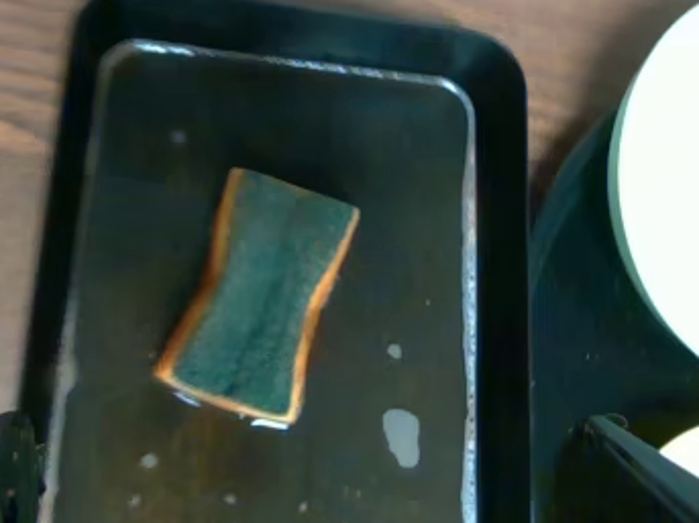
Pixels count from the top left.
The axial distance from the jaws to the sponge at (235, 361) is 0.126m.
The lateral correction needed for the sponge is to the left.
The tray at (361, 104) is located 0.228m from the end effector's fingertips.
